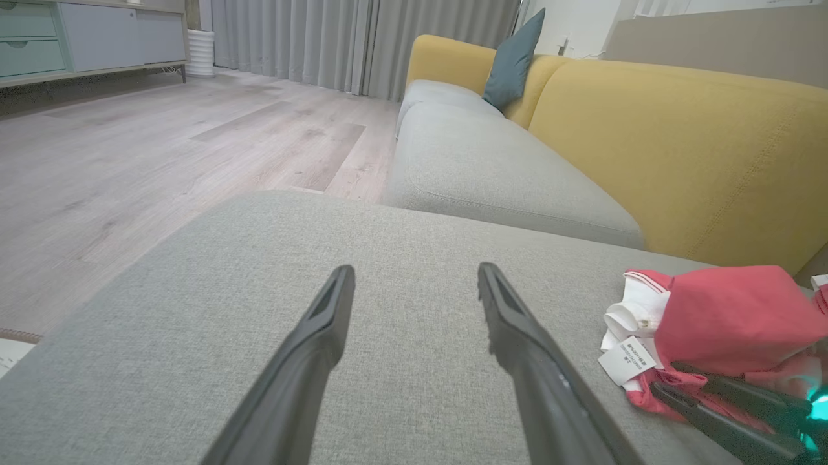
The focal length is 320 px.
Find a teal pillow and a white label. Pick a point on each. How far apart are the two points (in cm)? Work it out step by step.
Teal pillow: at (515, 50), depth ≈ 169.9 cm
White label: at (628, 360), depth ≈ 23.7 cm
Difference in the image plane ≈ 122.3 cm
Depth difference = 169.9 - 23.7 = 146.2 cm
Straight-line distance = √(difference in the image plane² + depth difference²) = √(122.3² + 146.2²) = 190.6 cm
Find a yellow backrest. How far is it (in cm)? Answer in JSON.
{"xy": [697, 143], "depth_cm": 63.8}
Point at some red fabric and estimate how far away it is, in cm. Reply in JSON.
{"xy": [742, 325], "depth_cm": 21.5}
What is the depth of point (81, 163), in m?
1.10
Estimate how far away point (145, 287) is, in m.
0.25
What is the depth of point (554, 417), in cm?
5.8
